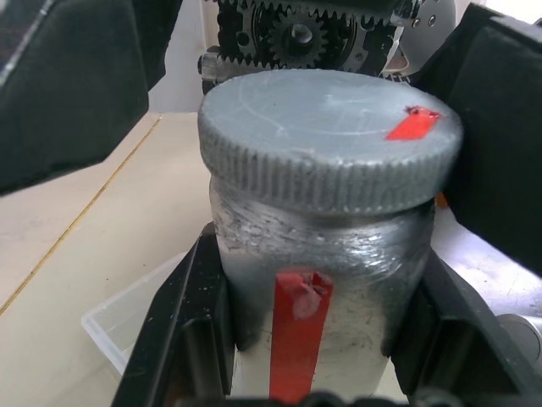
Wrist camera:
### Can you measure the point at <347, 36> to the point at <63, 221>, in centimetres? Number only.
40.5

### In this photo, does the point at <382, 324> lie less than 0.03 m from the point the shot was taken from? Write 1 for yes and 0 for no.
0

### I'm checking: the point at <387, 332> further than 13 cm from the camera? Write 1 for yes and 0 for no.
0

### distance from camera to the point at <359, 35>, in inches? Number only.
3.4

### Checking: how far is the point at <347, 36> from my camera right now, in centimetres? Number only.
8.6

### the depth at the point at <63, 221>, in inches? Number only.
15.2

